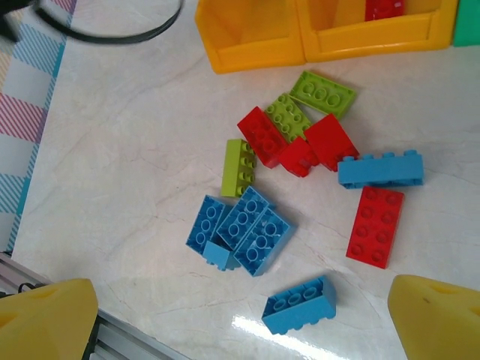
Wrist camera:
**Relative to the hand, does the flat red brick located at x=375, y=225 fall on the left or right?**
Right, judging by the image.

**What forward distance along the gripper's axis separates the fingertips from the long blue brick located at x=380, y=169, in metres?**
0.15 metres more.

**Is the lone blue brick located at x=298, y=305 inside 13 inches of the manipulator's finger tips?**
Yep.

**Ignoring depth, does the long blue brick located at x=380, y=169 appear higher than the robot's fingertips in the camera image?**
Yep.

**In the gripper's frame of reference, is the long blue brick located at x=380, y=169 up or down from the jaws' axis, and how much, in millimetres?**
The gripper's vertical error to the long blue brick located at x=380, y=169, expressed in its own frame, is 24 millimetres down.

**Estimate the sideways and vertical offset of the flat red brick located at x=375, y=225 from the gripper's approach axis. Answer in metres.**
Aligning the claw with the flat red brick located at x=375, y=225 in gripper coordinates takes 0.11 metres right and 0.07 metres down.

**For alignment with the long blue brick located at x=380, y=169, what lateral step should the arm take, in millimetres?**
Roughly 115 millimetres right for the long blue brick located at x=380, y=169.

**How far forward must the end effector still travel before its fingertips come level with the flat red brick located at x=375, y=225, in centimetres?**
Estimated 13 centimetres.

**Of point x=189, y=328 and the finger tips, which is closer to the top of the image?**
The finger tips are closer to the top edge than point x=189, y=328.

